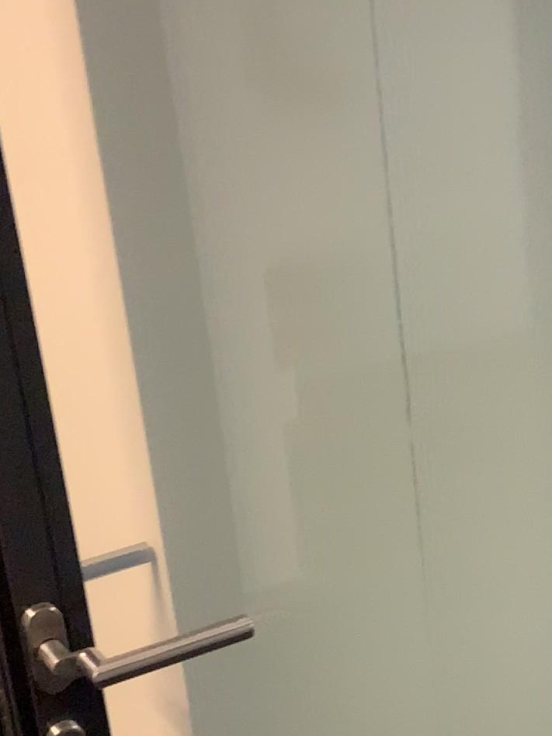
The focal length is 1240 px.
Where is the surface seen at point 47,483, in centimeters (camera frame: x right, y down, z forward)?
(-17, 9, 93)

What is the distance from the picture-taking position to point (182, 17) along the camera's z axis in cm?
106

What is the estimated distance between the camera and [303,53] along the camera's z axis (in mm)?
1122

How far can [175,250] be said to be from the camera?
1084 millimetres

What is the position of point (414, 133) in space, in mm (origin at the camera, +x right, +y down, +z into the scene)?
(131, -219, 1187)

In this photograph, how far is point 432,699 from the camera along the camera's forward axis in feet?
4.24

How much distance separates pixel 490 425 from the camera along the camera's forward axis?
1.28m

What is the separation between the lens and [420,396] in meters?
1.23

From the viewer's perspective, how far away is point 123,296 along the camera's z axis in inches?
42.2

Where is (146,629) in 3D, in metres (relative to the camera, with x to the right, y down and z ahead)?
(-0.12, 0.25, 1.16)

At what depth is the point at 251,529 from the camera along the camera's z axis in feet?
3.80

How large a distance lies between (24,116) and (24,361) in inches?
11.5

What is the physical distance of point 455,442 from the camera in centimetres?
126
